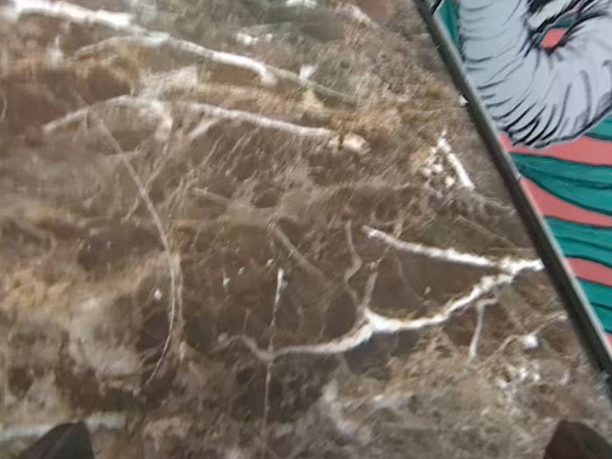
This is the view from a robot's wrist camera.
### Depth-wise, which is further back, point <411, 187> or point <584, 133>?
point <584, 133>

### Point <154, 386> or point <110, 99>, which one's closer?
point <154, 386>

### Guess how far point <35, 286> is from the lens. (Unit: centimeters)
17 cm

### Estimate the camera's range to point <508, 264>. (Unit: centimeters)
26 cm

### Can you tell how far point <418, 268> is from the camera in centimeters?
24 cm

